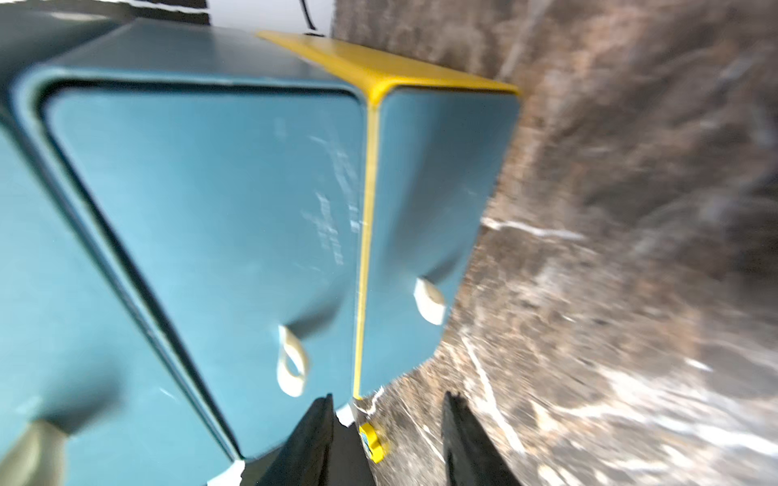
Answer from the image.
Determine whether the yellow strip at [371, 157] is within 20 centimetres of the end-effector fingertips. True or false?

true

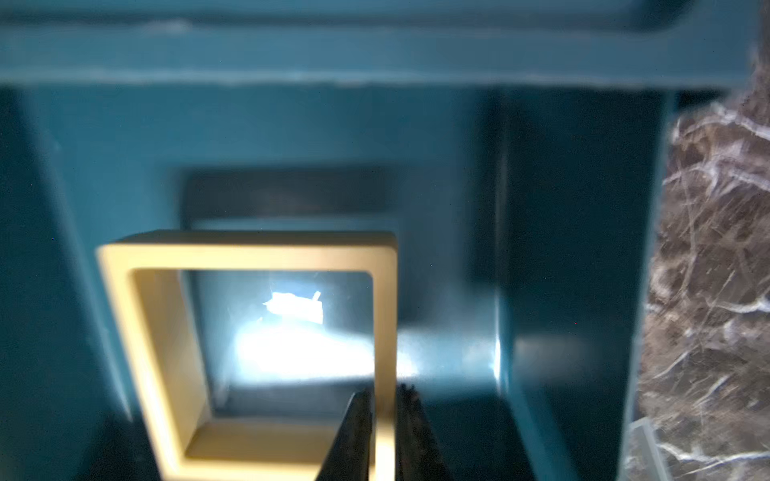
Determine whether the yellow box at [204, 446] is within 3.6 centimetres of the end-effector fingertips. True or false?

false

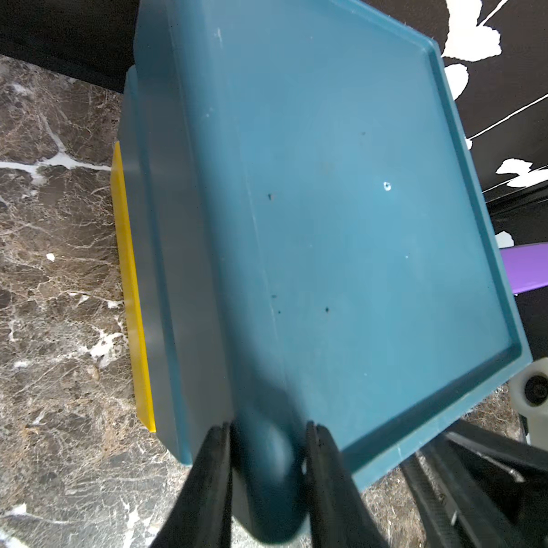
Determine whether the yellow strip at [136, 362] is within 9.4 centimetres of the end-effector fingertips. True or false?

false

